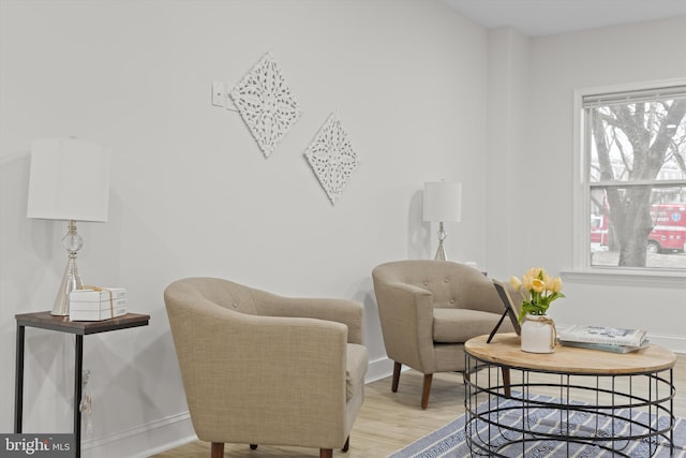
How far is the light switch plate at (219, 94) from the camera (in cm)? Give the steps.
Edge pixels: (218, 81), (218, 106)
Actual size: about 12.2 cm
Size in the image = 106 - 81 = 25 px
Focal length: about 650 px
Depth = focal length * actual size / size in the image = 650 * 12.2 / 25 = 317.2 cm
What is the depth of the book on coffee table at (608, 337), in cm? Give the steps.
Edge pixels: (557, 333), (646, 338)
Actual size: about 37.5 cm
Size in the image = sqrt((646 - 557)^2 + (338 - 333)^2) = 89 px
Depth = focal length * actual size / size in the image = 650 * 37.5 / 89 = 273.9 cm
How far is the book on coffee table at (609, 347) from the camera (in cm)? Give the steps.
Edge pixels: (561, 344), (648, 344)
Actual size: about 36.1 cm
Size in the image = 648 - 561 = 87 px
Depth = focal length * actual size / size in the image = 650 * 36.1 / 87 = 269.7 cm
